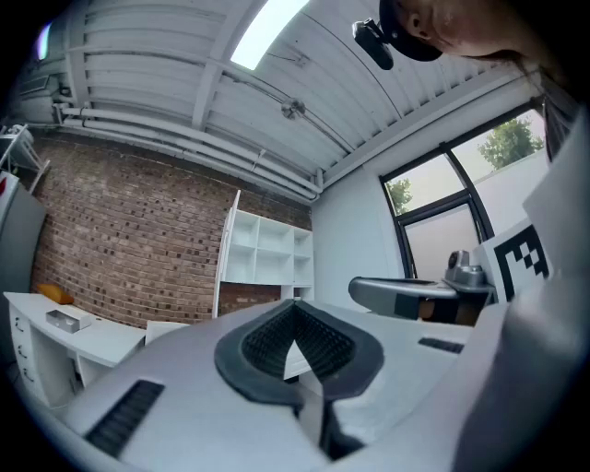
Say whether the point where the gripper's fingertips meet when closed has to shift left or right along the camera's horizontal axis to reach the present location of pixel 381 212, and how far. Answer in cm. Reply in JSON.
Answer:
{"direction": "right", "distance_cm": 94.4}

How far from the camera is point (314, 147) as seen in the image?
1.67 m

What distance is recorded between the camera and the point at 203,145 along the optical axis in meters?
1.17

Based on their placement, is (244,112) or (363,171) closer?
(244,112)

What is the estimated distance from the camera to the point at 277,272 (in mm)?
1560

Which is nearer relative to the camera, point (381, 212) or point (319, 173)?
point (381, 212)

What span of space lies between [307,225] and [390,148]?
1.61 meters

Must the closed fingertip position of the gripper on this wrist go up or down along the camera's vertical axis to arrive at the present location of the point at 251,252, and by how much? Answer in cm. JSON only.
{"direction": "down", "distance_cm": 11.6}

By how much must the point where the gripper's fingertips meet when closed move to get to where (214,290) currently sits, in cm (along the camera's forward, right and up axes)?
(106.1, -77.8, -48.6)

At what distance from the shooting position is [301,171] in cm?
208.7

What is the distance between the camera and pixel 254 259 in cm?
120.2

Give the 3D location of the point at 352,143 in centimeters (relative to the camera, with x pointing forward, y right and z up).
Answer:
(157.3, 76.7, 121.5)

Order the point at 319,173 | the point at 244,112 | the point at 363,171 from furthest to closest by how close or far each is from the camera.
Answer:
the point at 319,173
the point at 363,171
the point at 244,112

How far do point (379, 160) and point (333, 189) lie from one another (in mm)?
787

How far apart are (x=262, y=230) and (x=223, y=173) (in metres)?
0.88

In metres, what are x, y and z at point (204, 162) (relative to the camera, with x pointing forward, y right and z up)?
(1.397, -1.095, 0.873)

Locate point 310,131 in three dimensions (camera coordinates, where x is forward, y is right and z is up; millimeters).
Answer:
(1466, 188, 1267)

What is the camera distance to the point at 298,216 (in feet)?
7.08

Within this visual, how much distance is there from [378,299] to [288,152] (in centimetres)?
204.1

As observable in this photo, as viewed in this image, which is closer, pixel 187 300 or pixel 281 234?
pixel 187 300

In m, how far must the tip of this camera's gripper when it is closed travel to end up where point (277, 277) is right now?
1.51

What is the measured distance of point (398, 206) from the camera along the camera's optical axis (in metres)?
1.49

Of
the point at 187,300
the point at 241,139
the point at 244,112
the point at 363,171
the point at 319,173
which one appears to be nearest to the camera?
the point at 187,300

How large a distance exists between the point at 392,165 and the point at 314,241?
155.0cm

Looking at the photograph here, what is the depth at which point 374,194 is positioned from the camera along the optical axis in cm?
147.8

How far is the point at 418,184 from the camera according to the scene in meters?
1.34

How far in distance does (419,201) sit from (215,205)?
237.6 cm
